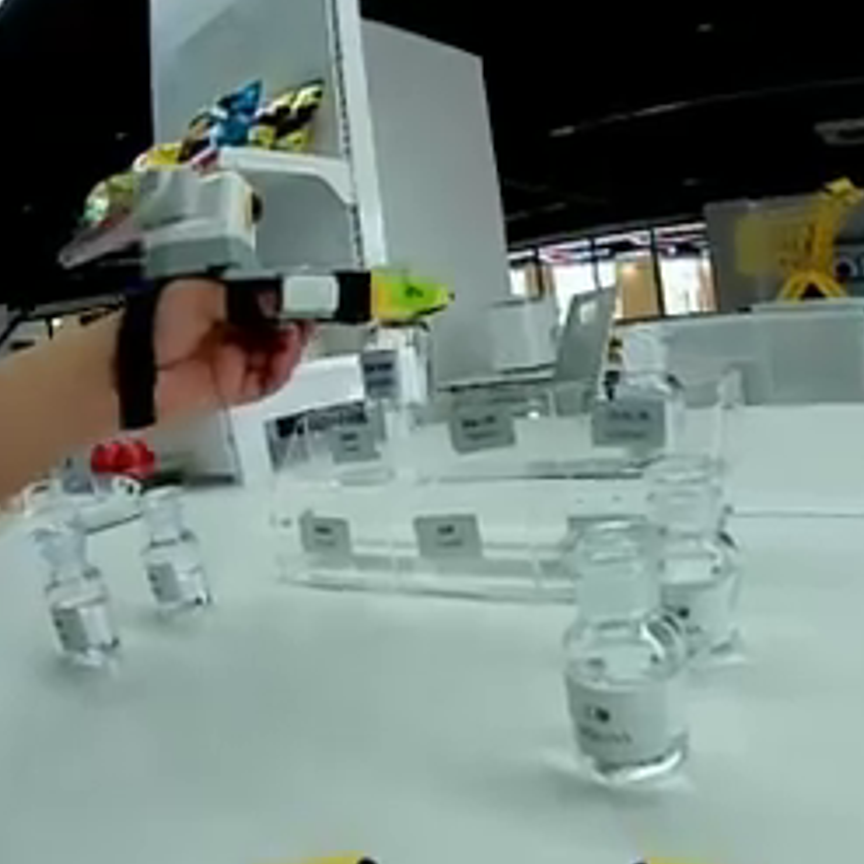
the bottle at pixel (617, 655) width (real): 39 mm
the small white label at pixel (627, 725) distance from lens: 243 mm
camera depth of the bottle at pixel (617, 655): 244 mm
